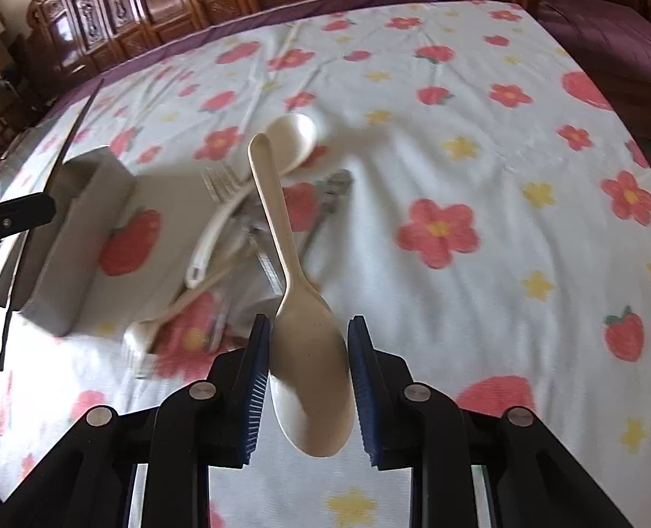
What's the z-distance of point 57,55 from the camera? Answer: 116.1 centimetres
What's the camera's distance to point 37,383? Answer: 23.0 centimetres
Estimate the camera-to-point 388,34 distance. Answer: 39.1 centimetres
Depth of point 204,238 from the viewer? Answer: 23.9 centimetres
